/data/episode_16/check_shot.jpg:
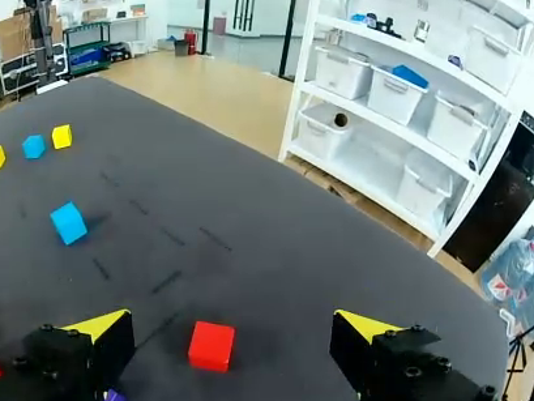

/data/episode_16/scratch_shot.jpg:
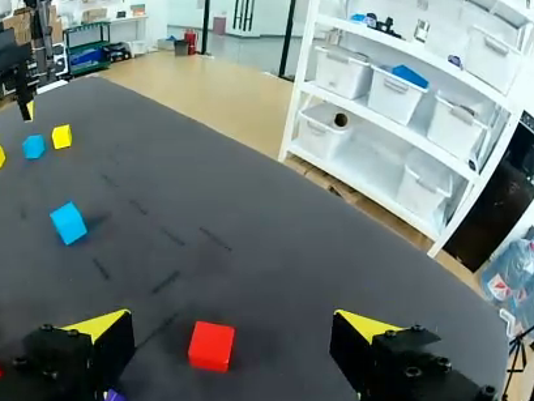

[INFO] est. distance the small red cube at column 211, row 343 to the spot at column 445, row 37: 1.76 m.
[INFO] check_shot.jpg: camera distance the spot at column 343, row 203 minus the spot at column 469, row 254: -0.91 m.
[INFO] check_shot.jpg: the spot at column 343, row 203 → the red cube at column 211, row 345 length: 0.27 m.
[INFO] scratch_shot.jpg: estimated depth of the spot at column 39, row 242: 0.24 m.
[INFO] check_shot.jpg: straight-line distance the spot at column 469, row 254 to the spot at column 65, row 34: 4.15 m.
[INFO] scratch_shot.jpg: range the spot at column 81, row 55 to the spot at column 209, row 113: 1.99 m.
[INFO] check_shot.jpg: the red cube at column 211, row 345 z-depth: 0.18 m.
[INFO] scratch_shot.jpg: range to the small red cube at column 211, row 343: 0.18 m.
